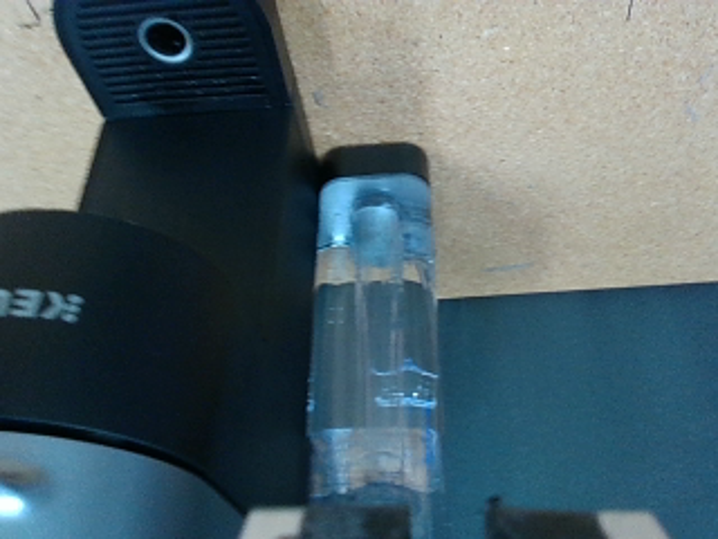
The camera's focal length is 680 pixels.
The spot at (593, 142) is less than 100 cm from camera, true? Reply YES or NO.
YES

